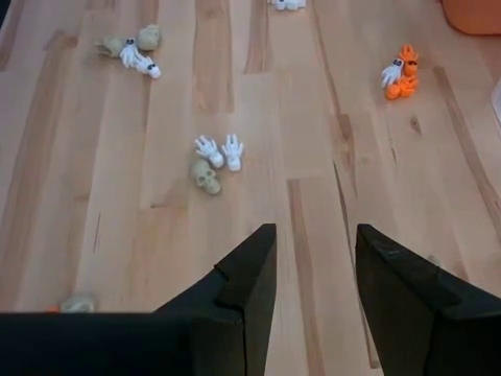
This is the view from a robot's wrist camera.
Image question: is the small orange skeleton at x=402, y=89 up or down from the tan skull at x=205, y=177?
Up.
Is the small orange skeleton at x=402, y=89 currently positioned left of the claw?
No.
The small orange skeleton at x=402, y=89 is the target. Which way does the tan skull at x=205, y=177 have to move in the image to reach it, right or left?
Right.
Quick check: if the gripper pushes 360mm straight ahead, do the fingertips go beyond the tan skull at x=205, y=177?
Yes.
